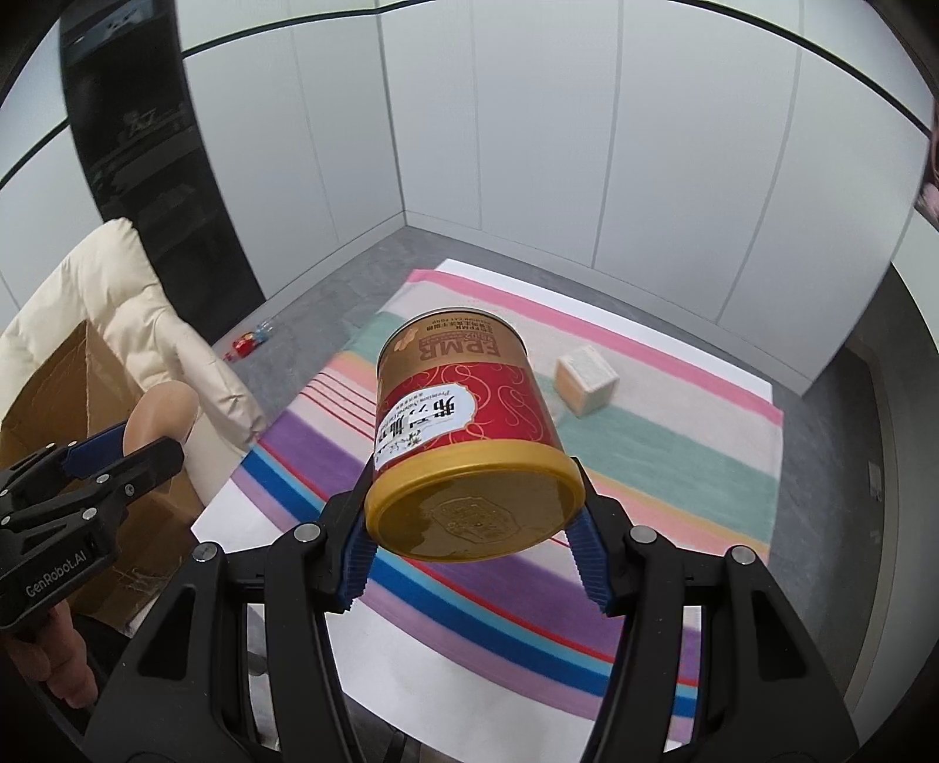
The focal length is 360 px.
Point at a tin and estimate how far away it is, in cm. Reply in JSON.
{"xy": [474, 472], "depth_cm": 7.1}
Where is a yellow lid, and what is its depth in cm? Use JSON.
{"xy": [484, 499], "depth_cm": 7.7}
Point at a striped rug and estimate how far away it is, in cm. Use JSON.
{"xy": [686, 446], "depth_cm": 33.8}
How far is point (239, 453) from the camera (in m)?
0.405
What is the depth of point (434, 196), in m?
1.367
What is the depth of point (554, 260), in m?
1.237
